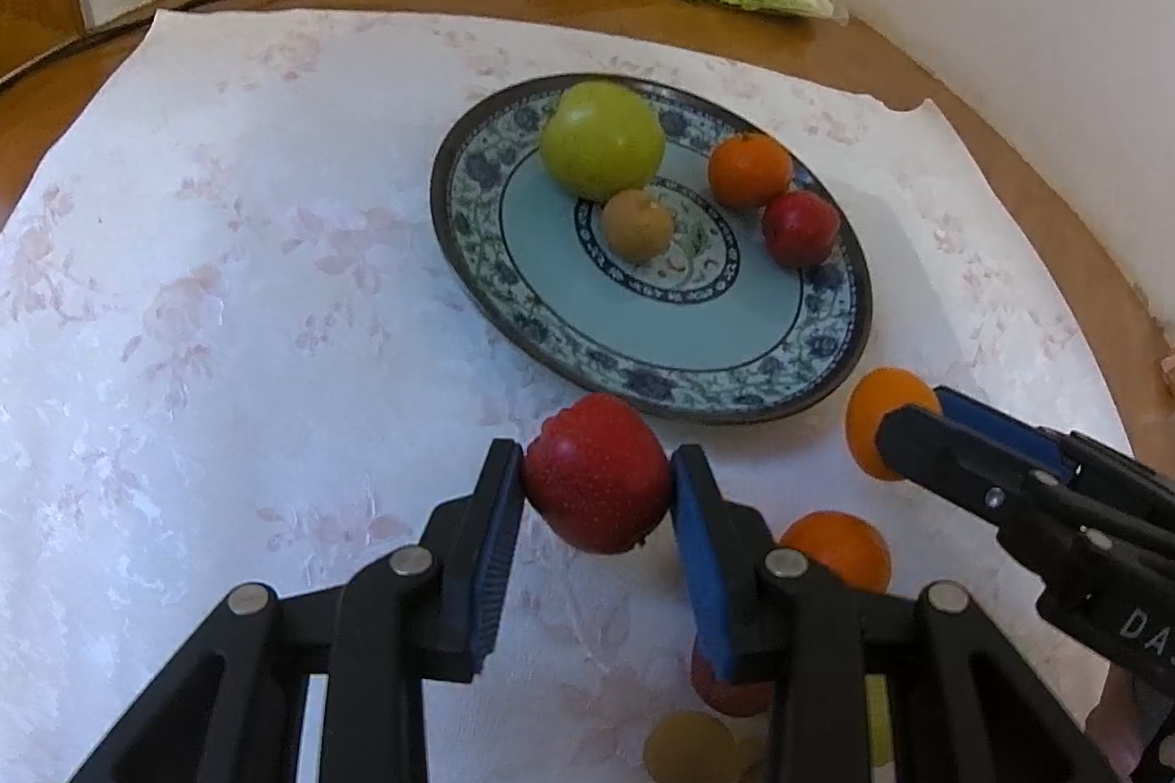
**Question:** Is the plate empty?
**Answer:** No, the plate has several pieces of fruit on it.

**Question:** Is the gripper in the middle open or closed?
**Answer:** Closed on a red fruit

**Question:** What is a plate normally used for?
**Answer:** It is used for holding or serving food.

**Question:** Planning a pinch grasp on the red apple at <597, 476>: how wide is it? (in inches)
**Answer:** 1.1 inches

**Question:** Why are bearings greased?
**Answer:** Grease reduces friction and wear between the moving parts.

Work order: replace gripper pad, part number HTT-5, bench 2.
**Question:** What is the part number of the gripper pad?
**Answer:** HTT-5

